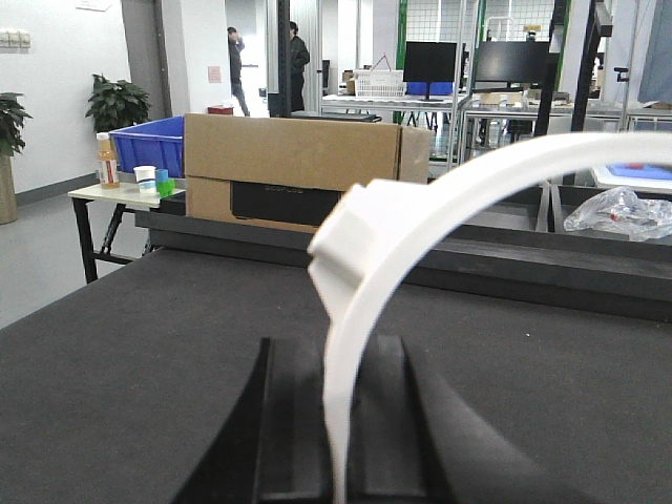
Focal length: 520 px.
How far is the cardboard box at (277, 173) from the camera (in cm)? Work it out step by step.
True size ≈ 49.8 cm
Edge pixels: (184, 169), (426, 181)
Apparent size = √((426 − 184)² + (181 − 169)²) = 242 px
Depth = focal length × true size ÷ apparent size = 520 × 49.8 ÷ 242 = 107.0 cm
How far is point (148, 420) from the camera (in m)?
0.618
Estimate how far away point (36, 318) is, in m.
0.855
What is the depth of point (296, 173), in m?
1.010
